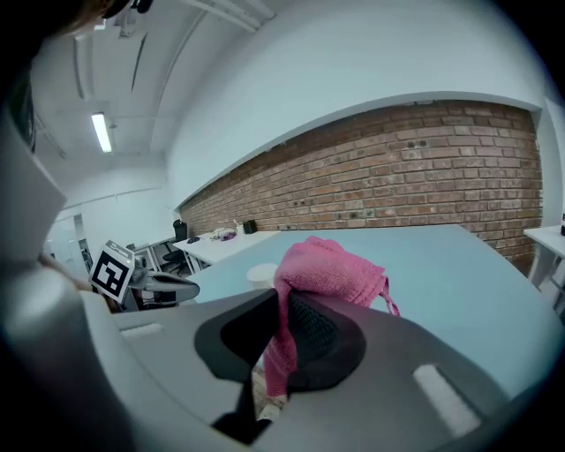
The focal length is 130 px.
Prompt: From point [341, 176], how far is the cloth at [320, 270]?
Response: 74.4 centimetres

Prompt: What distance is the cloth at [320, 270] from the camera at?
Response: 9.2 centimetres

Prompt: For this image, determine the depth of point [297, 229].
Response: 96.9 centimetres

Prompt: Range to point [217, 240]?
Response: 114.4 centimetres

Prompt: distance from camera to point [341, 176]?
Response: 70.5 centimetres

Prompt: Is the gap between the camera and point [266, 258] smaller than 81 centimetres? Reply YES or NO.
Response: YES

